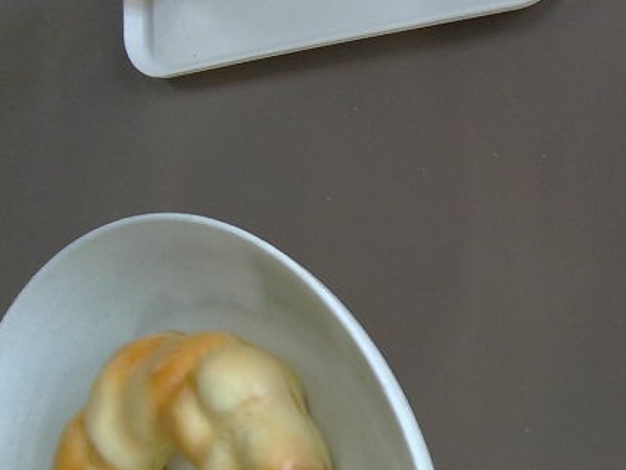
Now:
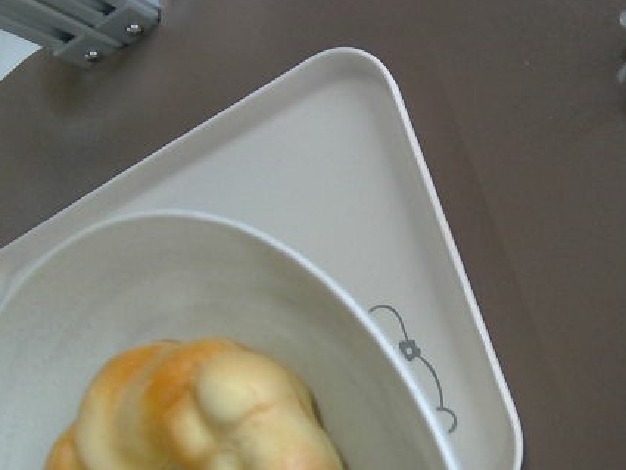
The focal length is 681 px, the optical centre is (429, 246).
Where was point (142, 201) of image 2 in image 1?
out of view
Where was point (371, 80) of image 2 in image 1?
out of view
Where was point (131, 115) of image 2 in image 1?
out of view
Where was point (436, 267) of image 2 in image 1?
out of view
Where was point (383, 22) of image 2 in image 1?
out of view
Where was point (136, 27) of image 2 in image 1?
out of view
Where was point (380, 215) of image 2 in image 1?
out of view
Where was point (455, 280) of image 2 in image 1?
out of view
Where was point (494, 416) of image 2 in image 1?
out of view
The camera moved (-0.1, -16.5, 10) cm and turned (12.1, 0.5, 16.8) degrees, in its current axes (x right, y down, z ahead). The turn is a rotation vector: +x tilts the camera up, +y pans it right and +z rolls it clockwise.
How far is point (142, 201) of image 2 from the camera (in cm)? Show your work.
In image 1: out of view, so can't triangulate
Depth by eye ≈ 38.1 cm
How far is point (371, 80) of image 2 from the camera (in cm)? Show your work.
In image 1: out of view, so can't triangulate
Depth by eye ≈ 32.3 cm
